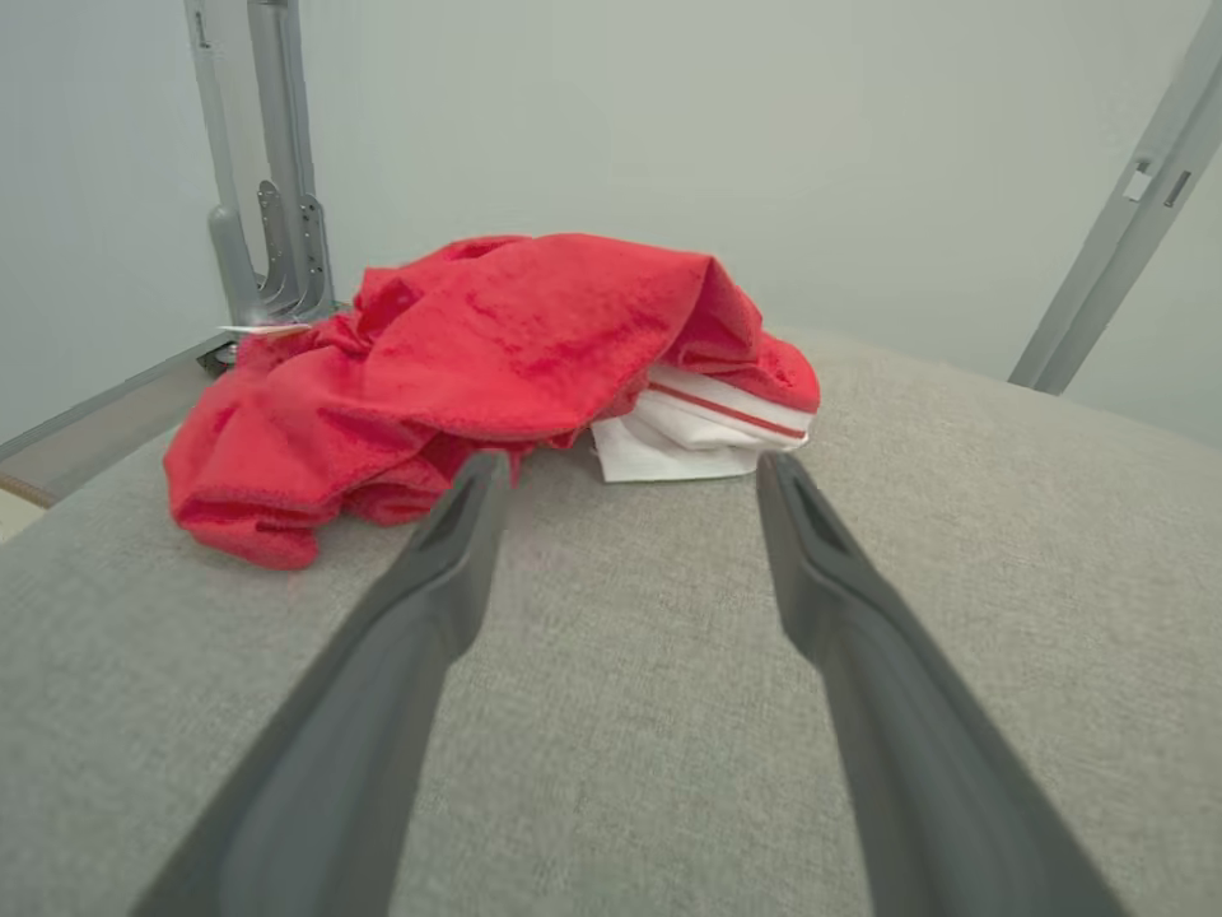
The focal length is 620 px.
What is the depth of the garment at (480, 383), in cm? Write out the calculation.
True span ≈ 22.5 cm
Edge pixels: (167, 450), (761, 324)
Apparent span = √((761 − 167)² + (450 − 324)²) = 607 px
Depth = focal length × true span ÷ apparent span = 620 × 22.5 ÷ 607 = 23.0 cm
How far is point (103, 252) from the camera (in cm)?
57.5
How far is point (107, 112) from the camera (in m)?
0.52
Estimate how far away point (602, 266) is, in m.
0.23
